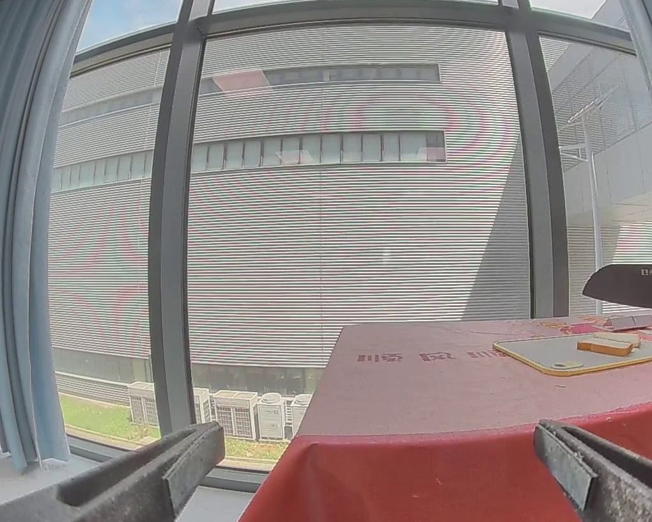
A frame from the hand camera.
[INFO] depth reading for point x=250, y=520: 18.6 centimetres
[INFO] distance between point x=620, y=228 and point x=590, y=9: 112.1 centimetres
[INFO] range point x=554, y=89 to point x=79, y=298: 235.3 centimetres
